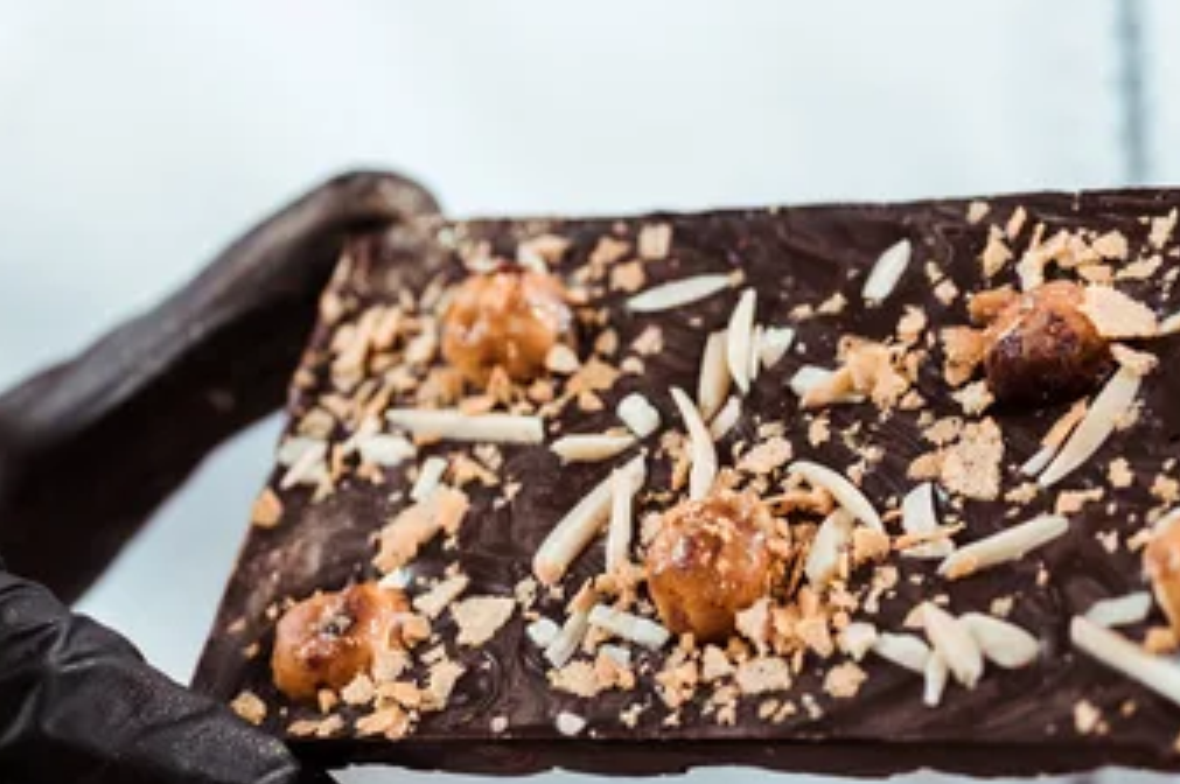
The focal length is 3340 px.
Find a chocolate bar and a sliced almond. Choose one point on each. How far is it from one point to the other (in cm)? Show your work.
Chocolate bar: pixel (933, 484), depth ≈ 39.4 cm
Sliced almond: pixel (467, 425), depth ≈ 42.1 cm
Gap across the image ≈ 5.9 cm
Depth gap = 42.1 - 39.4 = 2.7 cm
Total distance = √(gap across the image² + depth gap²) = √(5.9² + 2.7²) = 6.5 cm
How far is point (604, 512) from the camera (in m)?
0.404
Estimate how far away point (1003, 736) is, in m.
0.368
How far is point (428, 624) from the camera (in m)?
0.401
